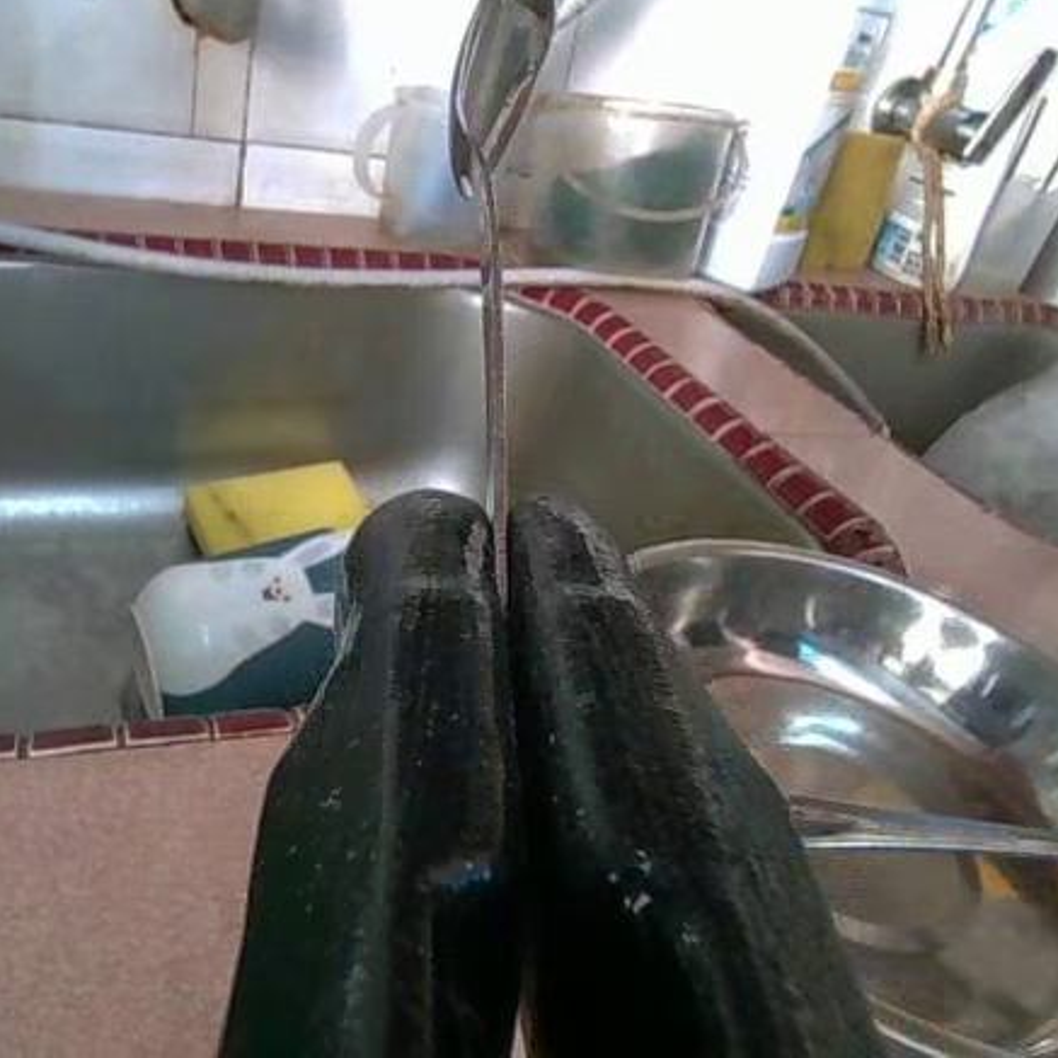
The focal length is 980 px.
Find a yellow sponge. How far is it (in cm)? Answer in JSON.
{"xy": [243, 512], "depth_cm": 51.0}
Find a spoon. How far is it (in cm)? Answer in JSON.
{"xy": [507, 39], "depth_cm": 16.0}
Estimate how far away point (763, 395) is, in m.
0.450
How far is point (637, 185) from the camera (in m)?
0.511
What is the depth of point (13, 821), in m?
0.183
